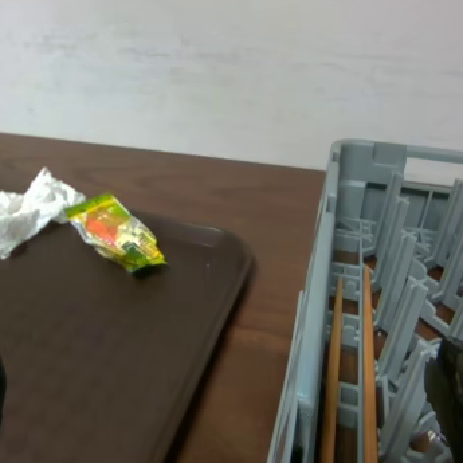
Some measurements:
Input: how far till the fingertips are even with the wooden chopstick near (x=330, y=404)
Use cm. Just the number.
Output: 12.0
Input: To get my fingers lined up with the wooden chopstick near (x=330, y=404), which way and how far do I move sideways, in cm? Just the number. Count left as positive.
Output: -7.2
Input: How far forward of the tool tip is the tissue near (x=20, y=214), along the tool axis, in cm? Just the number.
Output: 31.9
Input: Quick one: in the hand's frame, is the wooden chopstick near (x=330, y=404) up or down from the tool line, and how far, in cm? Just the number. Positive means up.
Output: -13.8
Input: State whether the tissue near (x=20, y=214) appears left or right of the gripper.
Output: left
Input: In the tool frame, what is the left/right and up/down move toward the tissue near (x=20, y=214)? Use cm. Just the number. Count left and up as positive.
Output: (18.9, -10.2)
